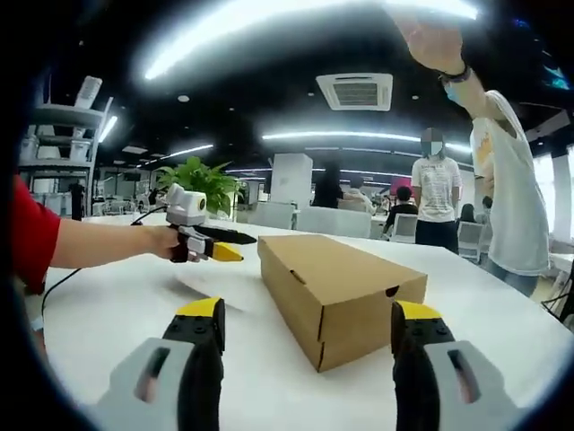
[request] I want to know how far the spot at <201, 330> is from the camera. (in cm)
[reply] Estimated at 6.6cm.
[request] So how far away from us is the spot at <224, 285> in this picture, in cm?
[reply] 33.2cm or so.
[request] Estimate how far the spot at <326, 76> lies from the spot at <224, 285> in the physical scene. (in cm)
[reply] roughly 231.9cm
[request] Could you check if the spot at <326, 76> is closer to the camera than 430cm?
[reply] Yes
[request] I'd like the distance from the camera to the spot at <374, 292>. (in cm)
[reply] Close to 15.5cm.
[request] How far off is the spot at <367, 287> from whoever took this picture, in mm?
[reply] About 165mm.
